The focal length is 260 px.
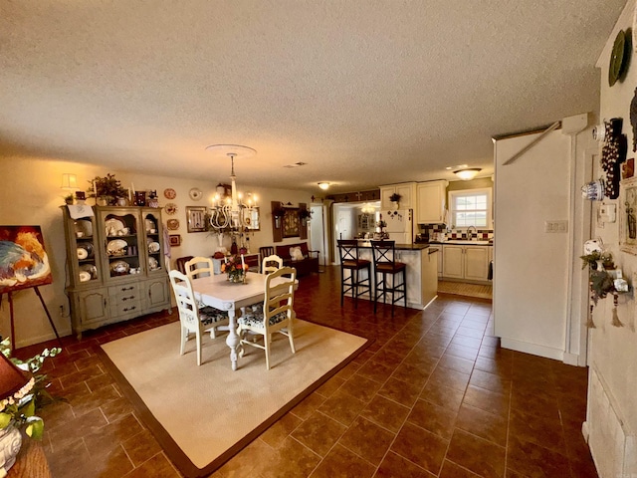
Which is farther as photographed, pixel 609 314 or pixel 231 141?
pixel 231 141

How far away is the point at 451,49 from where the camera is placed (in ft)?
4.29

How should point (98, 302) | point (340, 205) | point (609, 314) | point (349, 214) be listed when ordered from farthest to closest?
1. point (349, 214)
2. point (340, 205)
3. point (98, 302)
4. point (609, 314)

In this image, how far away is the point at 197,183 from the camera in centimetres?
488

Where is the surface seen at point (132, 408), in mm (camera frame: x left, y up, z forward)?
(1460, -1334, 2023)

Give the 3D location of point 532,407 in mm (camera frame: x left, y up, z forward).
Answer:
(-1592, -1252, 1910)

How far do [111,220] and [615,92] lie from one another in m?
5.18

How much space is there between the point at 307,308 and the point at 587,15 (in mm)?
4048

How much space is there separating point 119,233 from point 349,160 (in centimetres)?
352

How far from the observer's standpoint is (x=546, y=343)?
2596 millimetres

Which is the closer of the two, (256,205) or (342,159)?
(342,159)

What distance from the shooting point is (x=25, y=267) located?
2848mm

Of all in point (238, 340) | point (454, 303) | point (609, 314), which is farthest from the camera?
point (454, 303)

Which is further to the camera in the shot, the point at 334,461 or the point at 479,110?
the point at 479,110

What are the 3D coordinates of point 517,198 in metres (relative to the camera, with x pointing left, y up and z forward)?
(-2.03, 0.41, 2.63)

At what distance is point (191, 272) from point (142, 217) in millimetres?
1246

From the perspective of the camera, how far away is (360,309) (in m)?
4.13

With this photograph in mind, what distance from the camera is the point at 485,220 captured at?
18.5ft

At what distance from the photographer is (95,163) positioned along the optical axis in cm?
345

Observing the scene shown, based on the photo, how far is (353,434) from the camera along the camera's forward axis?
1.72 metres

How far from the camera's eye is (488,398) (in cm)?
203

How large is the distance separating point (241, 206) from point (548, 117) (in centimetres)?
328

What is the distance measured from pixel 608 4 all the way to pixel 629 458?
1846 mm
